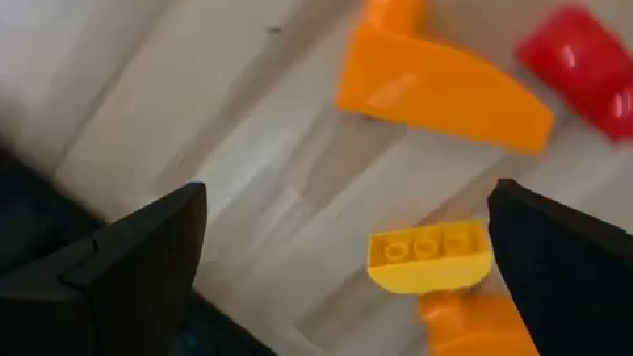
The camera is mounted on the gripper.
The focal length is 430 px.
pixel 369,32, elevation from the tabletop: 3 centimeters.
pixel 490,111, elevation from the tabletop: 3 centimeters.
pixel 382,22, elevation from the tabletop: 3 centimeters.
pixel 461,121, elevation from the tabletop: 3 centimeters.
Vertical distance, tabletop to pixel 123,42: 0 centimeters.
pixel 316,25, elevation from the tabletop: 0 centimeters.
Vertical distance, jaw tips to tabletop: 12 centimeters.
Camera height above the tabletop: 22 centimeters.
